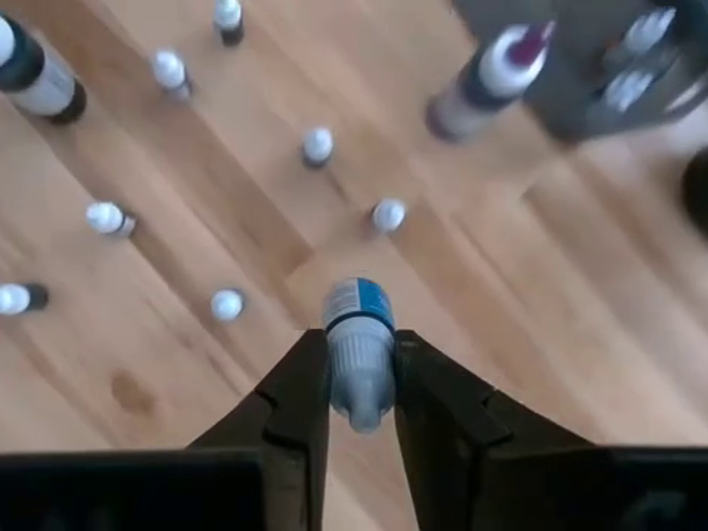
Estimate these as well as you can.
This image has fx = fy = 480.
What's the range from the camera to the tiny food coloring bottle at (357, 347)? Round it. 0.10 m.
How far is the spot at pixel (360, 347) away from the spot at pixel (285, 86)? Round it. 0.26 m.
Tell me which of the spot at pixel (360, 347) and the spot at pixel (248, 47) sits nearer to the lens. The spot at pixel (360, 347).
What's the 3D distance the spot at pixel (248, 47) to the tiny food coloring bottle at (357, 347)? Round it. 0.28 m.
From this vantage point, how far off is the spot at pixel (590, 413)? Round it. 0.34 m.
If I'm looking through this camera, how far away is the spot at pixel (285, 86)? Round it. 0.32 m.
